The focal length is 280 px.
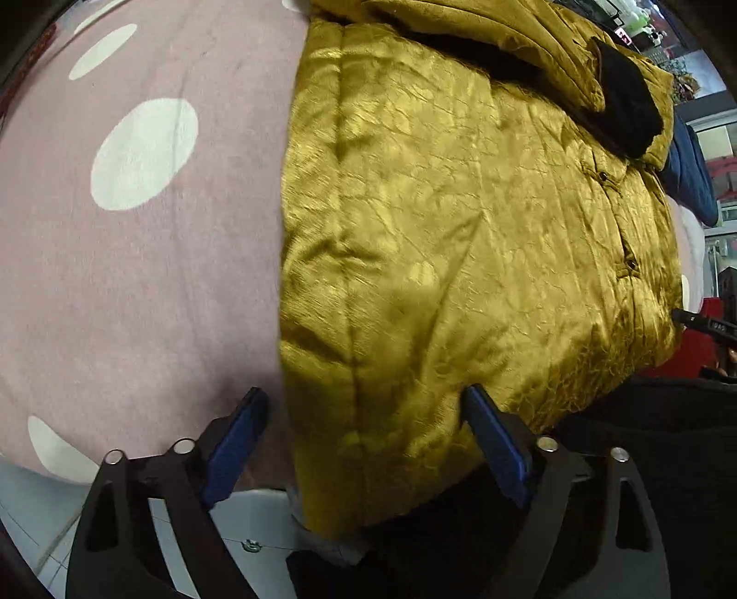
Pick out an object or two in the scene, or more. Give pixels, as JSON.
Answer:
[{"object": "black collar", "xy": [631, 106]}, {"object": "large mustard-gold padded jacket", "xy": [460, 221]}, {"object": "blue garment", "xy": [691, 175]}]

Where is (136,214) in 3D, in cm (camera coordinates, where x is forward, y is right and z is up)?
(8.7, -9.9, 4.1)

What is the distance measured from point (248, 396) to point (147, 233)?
0.081 meters

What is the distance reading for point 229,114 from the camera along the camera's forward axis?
3.99 inches

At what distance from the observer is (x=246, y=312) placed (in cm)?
10.8

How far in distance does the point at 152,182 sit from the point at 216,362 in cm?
8.6

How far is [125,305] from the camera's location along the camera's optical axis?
8.9cm

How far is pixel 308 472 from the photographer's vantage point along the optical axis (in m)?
0.111

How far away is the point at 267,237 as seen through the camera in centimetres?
11.1

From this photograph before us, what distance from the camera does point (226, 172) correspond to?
0.335 feet

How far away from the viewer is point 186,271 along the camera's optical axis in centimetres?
9.8

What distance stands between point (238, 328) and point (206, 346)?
16 mm

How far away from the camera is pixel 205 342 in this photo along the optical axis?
4.06 inches

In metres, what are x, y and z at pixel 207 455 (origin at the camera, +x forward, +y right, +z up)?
(0.067, -0.047, -0.044)

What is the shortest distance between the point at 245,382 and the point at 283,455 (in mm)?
40
